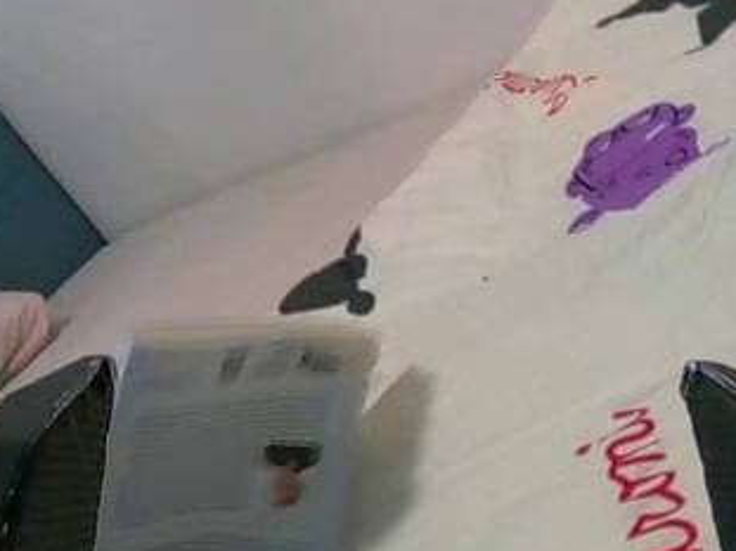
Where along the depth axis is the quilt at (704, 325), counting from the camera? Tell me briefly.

Maybe 16.7 inches.

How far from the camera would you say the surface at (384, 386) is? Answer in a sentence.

I'd estimate 22.2 inches.

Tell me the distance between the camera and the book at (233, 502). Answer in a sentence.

The camera is 16.6 inches from the book at (233, 502).

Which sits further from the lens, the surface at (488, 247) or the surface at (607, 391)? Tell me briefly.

the surface at (488, 247)

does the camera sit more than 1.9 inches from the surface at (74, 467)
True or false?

true

